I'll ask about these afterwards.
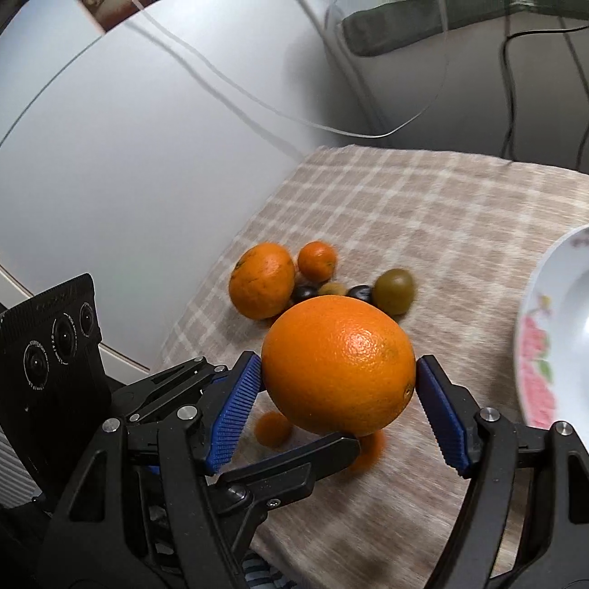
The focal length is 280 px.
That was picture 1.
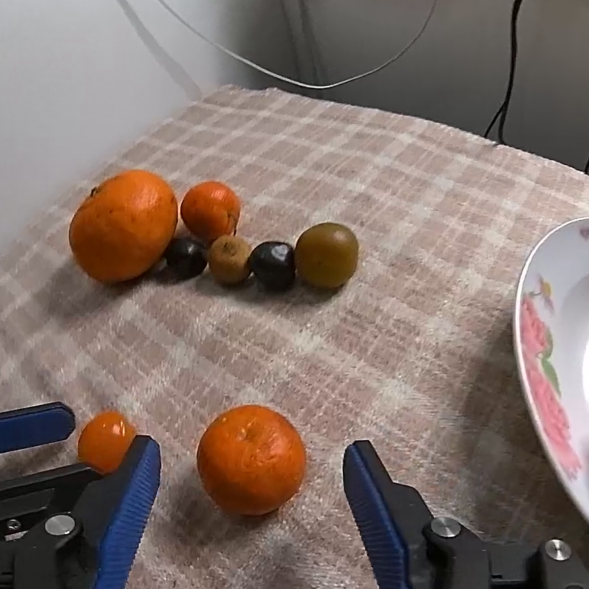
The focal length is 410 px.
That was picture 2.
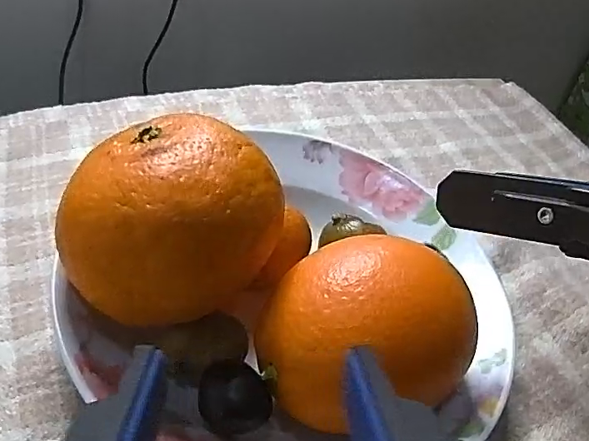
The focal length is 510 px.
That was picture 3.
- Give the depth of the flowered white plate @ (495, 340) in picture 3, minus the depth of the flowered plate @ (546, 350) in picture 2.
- 5.3 centimetres
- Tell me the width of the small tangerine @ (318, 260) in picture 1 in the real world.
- 3.7 centimetres
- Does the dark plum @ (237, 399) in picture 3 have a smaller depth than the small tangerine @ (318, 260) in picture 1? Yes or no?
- yes
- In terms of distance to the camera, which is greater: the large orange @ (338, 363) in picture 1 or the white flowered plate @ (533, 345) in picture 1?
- the white flowered plate
